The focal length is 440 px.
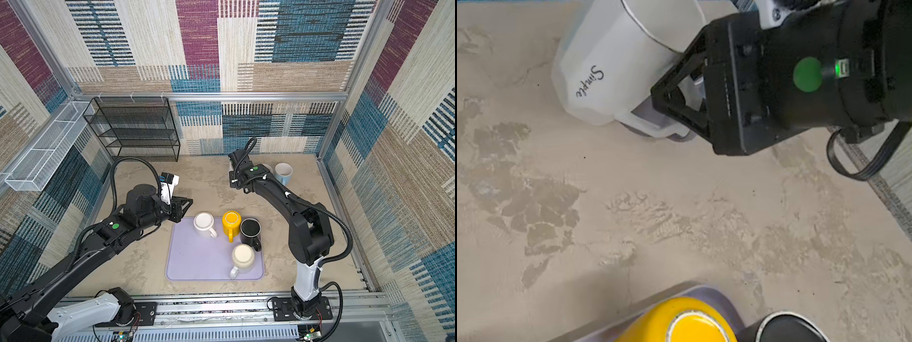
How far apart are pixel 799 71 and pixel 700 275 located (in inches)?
10.65

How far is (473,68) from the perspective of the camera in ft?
1.523

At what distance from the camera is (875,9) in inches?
8.38

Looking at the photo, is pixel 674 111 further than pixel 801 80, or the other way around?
pixel 674 111

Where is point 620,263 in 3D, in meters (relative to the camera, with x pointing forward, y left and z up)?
(0.416, 0.064, -0.084)

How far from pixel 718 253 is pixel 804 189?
196mm

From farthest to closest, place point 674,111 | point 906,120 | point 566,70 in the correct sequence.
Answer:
point 566,70 → point 674,111 → point 906,120

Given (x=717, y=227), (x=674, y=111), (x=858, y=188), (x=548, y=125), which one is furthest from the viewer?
(x=858, y=188)

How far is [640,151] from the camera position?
1.693 feet

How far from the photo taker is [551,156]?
1.473 feet

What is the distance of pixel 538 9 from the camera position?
0.572 metres

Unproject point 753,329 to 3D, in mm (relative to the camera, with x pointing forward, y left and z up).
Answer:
(335, -49, -113)

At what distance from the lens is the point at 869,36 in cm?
21.2

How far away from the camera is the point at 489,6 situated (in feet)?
1.742

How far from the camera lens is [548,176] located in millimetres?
432

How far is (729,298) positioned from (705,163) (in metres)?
0.174

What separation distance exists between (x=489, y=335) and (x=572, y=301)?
0.248ft

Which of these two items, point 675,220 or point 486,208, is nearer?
point 486,208

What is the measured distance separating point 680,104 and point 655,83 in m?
0.030

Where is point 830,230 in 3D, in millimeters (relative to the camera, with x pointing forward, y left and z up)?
(599, -182, -75)

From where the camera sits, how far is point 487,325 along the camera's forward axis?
32.4 cm

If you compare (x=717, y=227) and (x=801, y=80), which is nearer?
(x=801, y=80)

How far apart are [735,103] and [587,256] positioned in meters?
0.232
